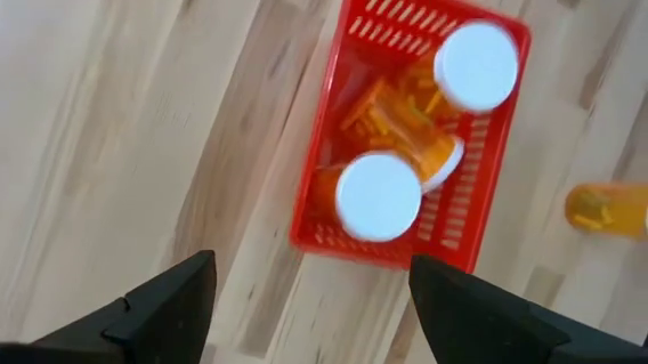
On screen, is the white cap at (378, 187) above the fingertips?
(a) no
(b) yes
(b) yes
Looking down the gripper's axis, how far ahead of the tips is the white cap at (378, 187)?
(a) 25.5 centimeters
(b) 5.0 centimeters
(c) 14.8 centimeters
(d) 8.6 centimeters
(d) 8.6 centimeters
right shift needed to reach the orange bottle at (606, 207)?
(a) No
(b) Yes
(b) Yes
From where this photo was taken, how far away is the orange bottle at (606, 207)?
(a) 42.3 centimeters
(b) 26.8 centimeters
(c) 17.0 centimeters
(b) 26.8 centimeters
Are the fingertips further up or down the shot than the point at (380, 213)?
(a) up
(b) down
(b) down
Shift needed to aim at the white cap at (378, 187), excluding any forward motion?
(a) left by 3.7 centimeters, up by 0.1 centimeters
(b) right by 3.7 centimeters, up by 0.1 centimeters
(b) right by 3.7 centimeters, up by 0.1 centimeters
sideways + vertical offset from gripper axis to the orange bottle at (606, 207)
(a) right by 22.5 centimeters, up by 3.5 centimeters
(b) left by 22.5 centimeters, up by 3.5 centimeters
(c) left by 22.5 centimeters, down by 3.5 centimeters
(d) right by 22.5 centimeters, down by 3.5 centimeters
(d) right by 22.5 centimeters, down by 3.5 centimeters
